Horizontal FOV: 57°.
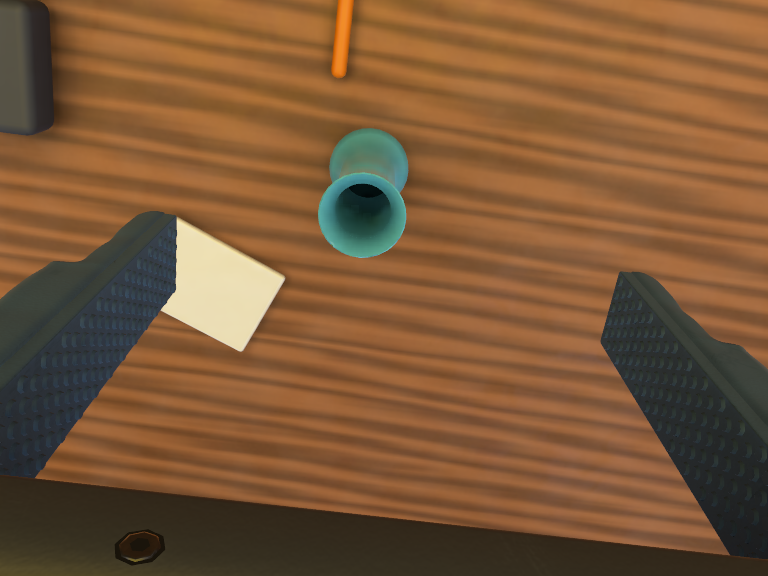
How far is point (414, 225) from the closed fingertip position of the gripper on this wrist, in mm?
348

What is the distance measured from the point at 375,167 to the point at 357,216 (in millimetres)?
37

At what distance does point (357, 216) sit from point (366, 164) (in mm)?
37

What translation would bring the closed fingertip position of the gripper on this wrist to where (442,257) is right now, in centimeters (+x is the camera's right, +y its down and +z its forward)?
(4.3, -2.2, 35.4)

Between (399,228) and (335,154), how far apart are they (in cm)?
13.4

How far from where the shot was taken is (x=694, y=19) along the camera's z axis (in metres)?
0.49

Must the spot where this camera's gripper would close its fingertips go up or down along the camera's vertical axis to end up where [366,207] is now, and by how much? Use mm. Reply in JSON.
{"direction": "up", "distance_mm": 55}

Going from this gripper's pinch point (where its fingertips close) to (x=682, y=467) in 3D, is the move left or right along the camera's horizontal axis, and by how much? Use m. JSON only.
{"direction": "right", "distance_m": 0.062}

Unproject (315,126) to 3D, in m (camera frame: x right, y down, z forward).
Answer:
(-0.051, -0.121, 0.525)

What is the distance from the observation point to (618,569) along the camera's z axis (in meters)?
0.07

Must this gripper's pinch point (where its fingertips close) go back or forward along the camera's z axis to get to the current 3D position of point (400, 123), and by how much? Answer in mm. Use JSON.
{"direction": "forward", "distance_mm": 315}

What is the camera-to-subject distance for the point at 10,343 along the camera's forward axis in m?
0.12

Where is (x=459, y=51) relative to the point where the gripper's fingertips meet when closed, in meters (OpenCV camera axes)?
(0.051, -0.168, 0.296)

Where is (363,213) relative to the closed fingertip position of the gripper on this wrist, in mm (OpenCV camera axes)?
(-17, -49, 274)

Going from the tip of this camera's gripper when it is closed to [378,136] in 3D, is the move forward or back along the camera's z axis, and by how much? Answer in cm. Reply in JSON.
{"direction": "forward", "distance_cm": 30.9}

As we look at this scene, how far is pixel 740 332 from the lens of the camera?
0.58 metres

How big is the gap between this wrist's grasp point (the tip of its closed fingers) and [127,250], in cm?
7.6

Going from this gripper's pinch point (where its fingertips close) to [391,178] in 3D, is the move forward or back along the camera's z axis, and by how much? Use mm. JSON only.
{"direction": "forward", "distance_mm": 255}

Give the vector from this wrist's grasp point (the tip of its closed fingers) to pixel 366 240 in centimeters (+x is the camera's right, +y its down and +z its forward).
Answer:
(-1.4, -2.7, 21.9)

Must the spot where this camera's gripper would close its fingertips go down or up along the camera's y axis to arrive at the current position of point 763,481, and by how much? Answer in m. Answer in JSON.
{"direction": "down", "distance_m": 0.036}
